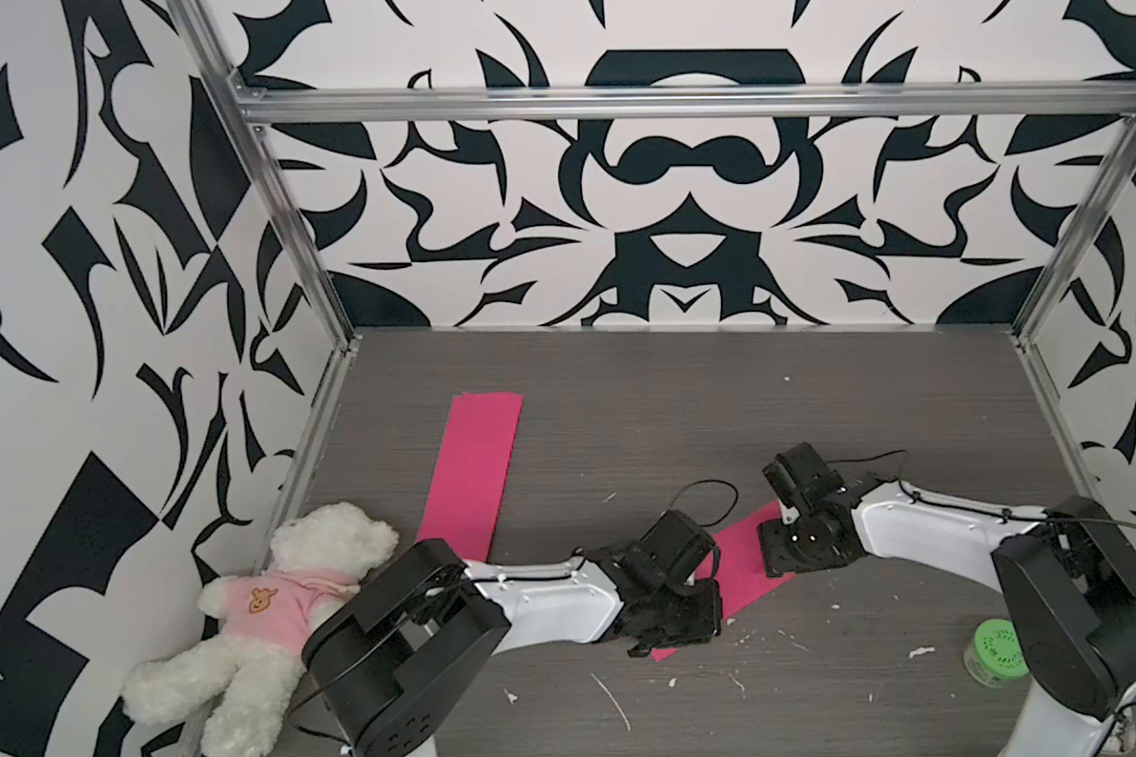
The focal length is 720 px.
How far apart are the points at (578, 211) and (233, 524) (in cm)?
65.2
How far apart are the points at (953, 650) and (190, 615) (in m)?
0.93
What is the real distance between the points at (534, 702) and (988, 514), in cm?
55.9
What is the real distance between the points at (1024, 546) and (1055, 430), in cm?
75.1
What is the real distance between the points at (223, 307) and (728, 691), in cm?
81.2
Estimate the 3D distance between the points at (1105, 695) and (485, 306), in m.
1.02
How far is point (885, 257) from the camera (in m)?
1.17
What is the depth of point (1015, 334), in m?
1.26
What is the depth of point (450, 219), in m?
1.10
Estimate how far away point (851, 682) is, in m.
0.87
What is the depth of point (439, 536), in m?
0.99
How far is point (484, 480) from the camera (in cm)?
102.9
